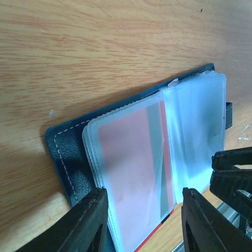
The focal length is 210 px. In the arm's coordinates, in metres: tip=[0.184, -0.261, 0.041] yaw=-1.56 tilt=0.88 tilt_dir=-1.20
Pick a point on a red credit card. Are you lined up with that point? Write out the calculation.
Red credit card: at (130, 166)
Where the gripper would land if it went straight down: (111, 183)
Offset right in the image ≈ 0.015 m
Offset up in the image ≈ 0.006 m
Image right, in the arm's axes = (cos(yaw), sin(yaw)) = (cos(-1.56), sin(-1.56)) = (0.011, -1.000)
Image up, in the arm's axes = (-sin(yaw), cos(yaw)) = (1.000, 0.011)
Move = offset right · image right + offset up · image up = 0.015 · (0.011, -1.000) + 0.006 · (1.000, 0.011) = (0.006, -0.015) m
Target = tip + move = (0.184, -0.261) + (0.006, -0.015) = (0.190, -0.276) m
Distance to move = √(0.006² + (-0.015)²) = 0.016 m
Lined up (within 0.02 m)? 0.016 < 0.02, so yes
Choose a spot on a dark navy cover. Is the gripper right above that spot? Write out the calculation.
Dark navy cover: at (68, 155)
Where the gripper would land if it went straight down: (111, 183)
Offset right in the image ≈ -0.020 m
Offset up in the image ≈ 0.019 m
Image right, in the arm's axes = (cos(yaw), sin(yaw)) = (cos(-1.56), sin(-1.56)) = (0.011, -1.000)
Image up, in the arm's axes = (-sin(yaw), cos(yaw)) = (1.000, 0.011)
Move = offset right · image right + offset up · image up = -0.020 · (0.011, -1.000) + 0.019 · (1.000, 0.011) = (0.019, 0.020) m
Target = tip + move = (0.184, -0.261) + (0.019, 0.020) = (0.203, -0.241) m
Distance to move = √(0.019² + 0.020²) = 0.028 m
Lined up (within 0.02 m)? 0.028 ≥ 0.02, so no
